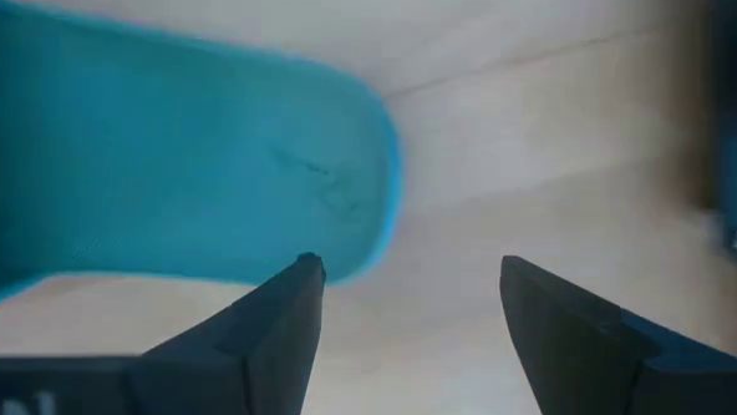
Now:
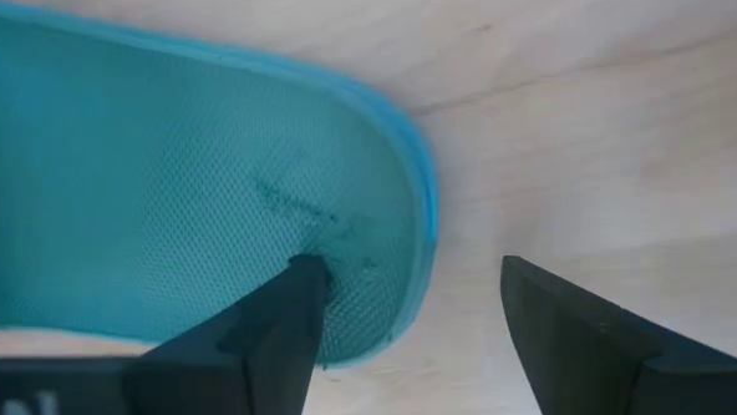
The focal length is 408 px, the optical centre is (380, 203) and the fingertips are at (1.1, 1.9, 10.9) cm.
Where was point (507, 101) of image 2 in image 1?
[443, 88]
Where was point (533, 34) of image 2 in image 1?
[460, 42]
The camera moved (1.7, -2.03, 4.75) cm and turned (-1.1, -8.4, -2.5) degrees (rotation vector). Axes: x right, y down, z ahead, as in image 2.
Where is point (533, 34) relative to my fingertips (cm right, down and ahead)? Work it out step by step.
Match in image 1: (460, 42)
Lens distortion: small
Without the rotation = (460, 42) rotated by (1.1, 8.4, 2.5) degrees = (533, 31)
Disparity in y = 31 - 34 = -3 px, too small to triangulate
Depth by eye ≈ 9.7 cm
Right of the camera = (x - centre x) · depth / focal length = (533 - 380) · 9.7 / 408 = 3.6 cm
Down from the camera = (y - centre y) · depth / focal length = (34 - 203) · 9.7 / 408 = -4.0 cm
From the fingertips = (right, down, depth) - fingertips = (3.6, -4.0, 9.7) - (1.1, 1.9, 10.9) = (2.5, -5.9, -1.2) cm
Is that point where the fingertips would close? no
